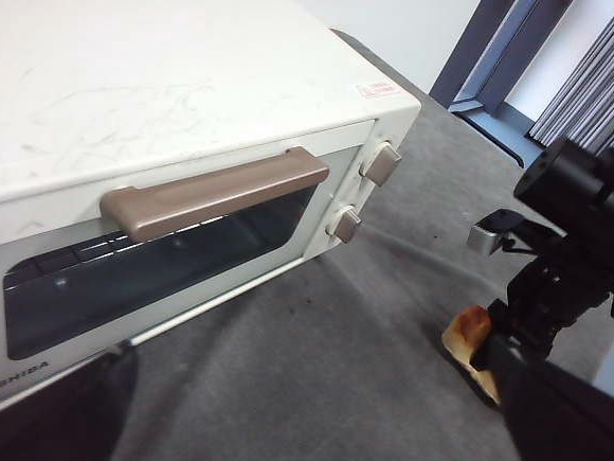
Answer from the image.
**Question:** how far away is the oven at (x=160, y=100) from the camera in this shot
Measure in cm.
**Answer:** Depth: 26.2 centimeters.

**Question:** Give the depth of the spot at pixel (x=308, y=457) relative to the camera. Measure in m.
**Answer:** Maybe 0.364 meters.

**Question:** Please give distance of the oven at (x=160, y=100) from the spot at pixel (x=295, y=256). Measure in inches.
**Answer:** Roughly 9.2 inches in a straight line.

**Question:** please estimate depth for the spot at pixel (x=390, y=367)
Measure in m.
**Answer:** Close to 0.455 meters.

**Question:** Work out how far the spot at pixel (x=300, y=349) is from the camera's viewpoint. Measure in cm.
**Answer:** Roughly 43.2 centimeters from the viewpoint.

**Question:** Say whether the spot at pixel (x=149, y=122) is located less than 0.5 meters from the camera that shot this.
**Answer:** yes

